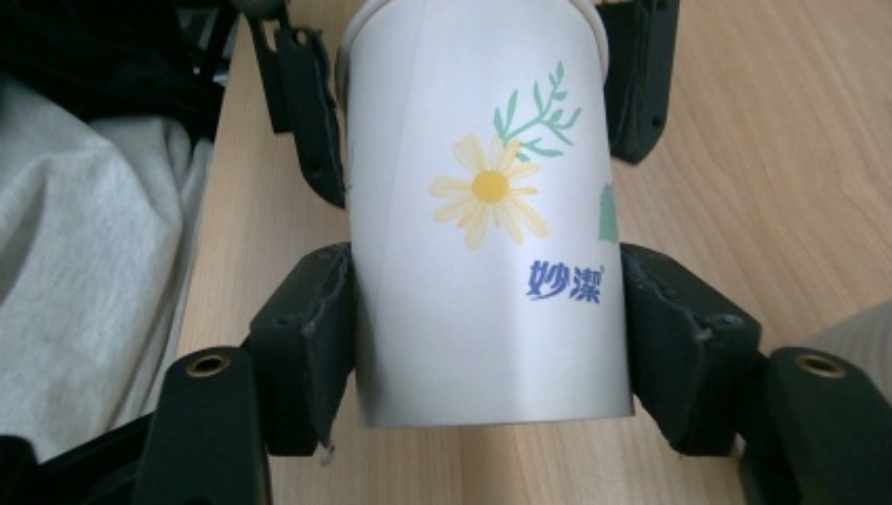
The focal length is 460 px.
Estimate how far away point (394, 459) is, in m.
0.167
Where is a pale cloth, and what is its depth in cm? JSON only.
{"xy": [104, 177], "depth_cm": 20.4}
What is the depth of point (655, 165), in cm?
22.2
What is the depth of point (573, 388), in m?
0.073
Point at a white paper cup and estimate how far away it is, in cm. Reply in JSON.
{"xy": [491, 337], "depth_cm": 7.3}
